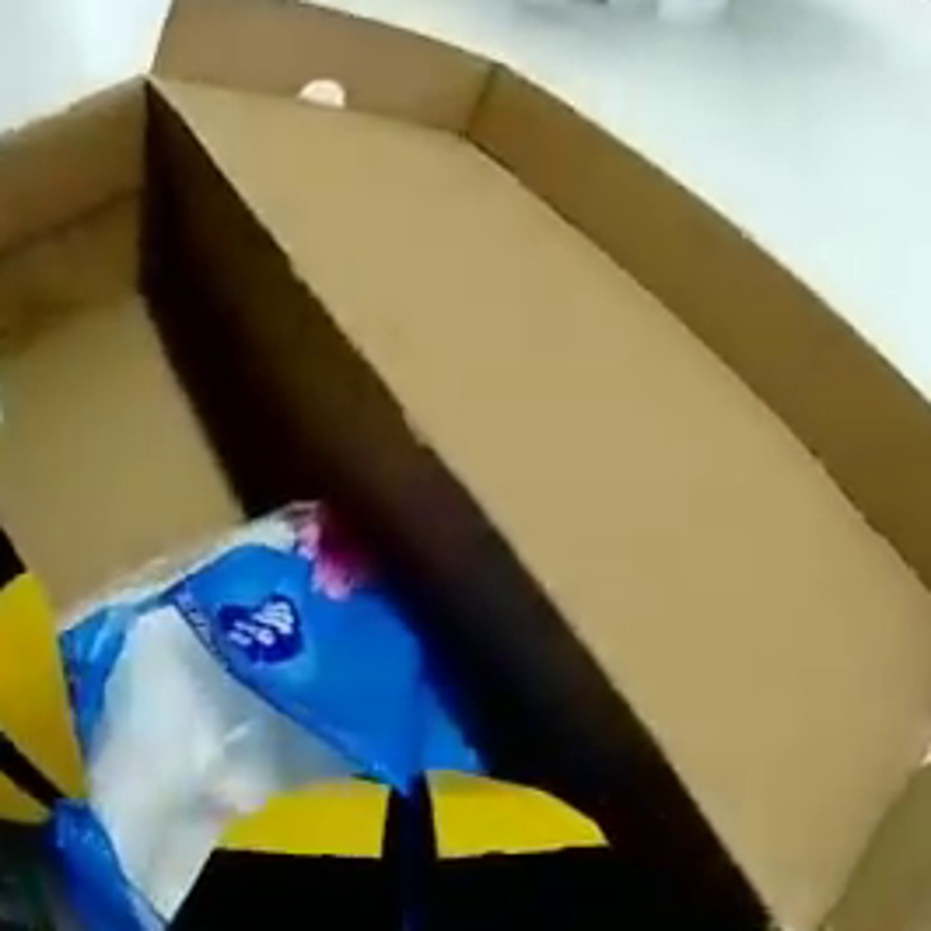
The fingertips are 5cm off the table.
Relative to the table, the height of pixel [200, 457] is 0cm.
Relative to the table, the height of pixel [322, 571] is 5cm.
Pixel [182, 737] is 5cm above the table.
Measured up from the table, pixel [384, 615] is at 5cm.
